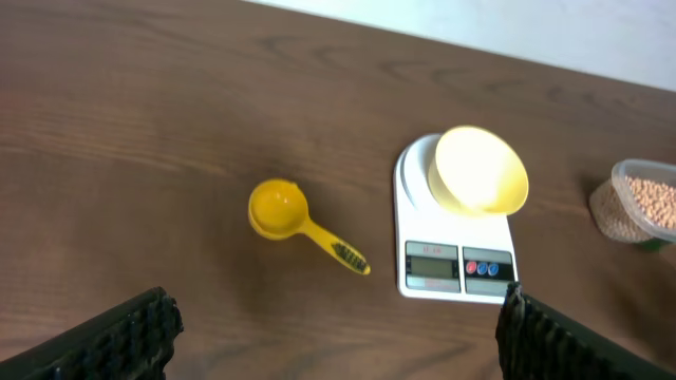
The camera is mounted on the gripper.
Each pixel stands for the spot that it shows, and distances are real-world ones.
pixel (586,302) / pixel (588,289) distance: 2 cm
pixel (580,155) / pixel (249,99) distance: 54 cm
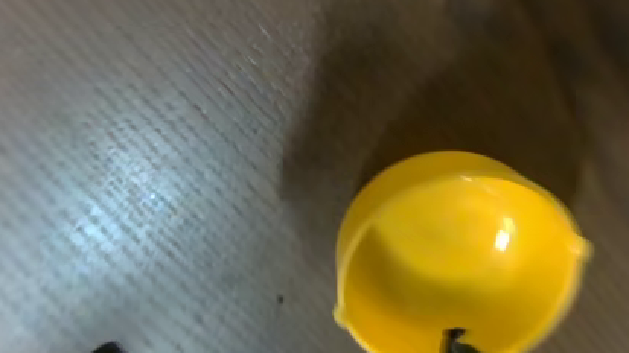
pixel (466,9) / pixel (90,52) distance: 11 cm
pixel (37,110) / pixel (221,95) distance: 6 cm
